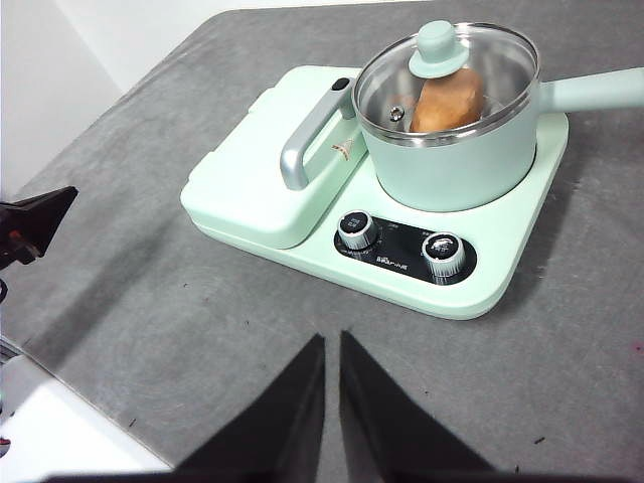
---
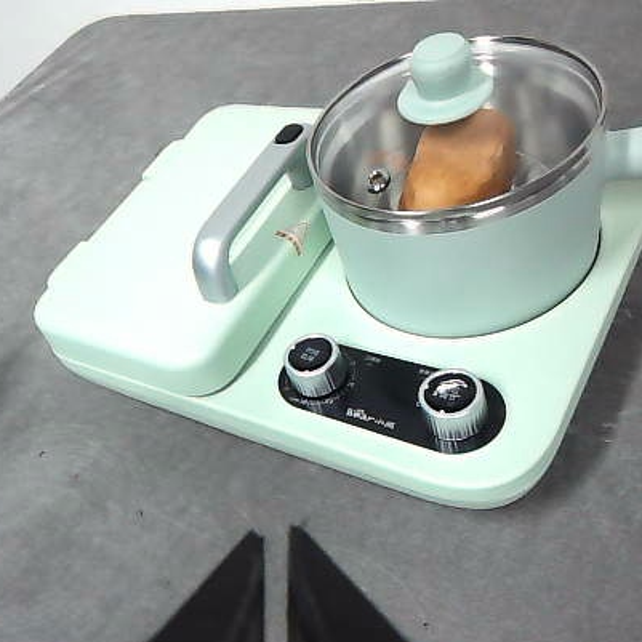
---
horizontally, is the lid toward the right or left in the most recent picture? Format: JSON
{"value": "right"}

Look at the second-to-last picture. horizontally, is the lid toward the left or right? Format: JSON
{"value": "right"}

